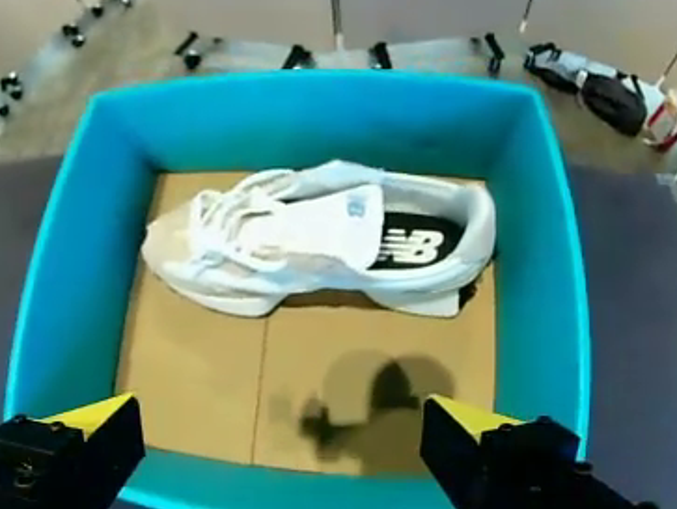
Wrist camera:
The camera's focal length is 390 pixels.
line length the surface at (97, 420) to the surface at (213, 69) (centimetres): 172.2
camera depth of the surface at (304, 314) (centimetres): 34.5
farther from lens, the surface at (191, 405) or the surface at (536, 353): surface at (191, 405)
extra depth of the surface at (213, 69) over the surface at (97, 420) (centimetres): 142.7
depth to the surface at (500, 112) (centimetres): 29.1
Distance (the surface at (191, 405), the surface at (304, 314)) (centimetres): 13.3
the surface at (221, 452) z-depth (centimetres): 30.1
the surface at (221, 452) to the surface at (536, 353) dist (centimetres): 26.9
